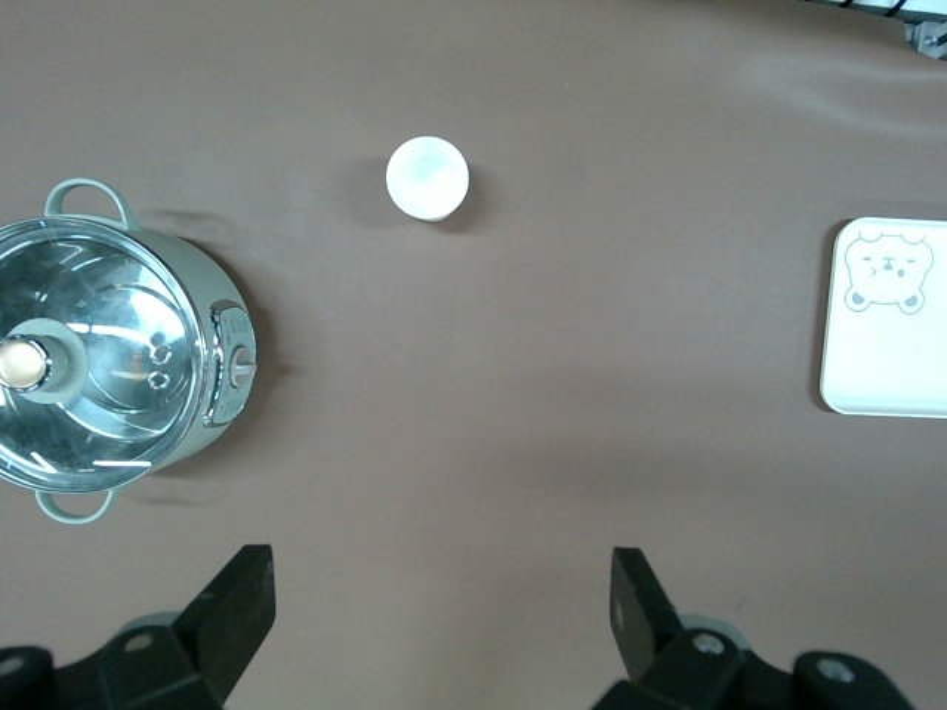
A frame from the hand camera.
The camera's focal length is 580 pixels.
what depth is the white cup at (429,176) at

54.5cm

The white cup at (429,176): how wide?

7.6cm

